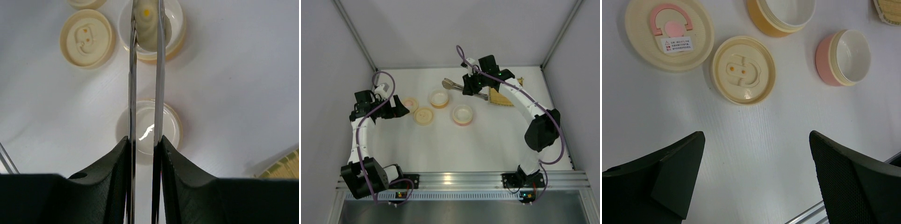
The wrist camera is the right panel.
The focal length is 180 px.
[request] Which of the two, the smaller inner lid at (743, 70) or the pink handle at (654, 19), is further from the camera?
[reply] smaller inner lid
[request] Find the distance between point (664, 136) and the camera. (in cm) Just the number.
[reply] 26.7
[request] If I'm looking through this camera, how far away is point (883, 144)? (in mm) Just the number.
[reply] 520
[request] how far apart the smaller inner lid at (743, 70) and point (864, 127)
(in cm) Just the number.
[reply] 36.7
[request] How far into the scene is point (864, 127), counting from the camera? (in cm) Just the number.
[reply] 47.7
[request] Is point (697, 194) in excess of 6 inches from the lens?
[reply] yes
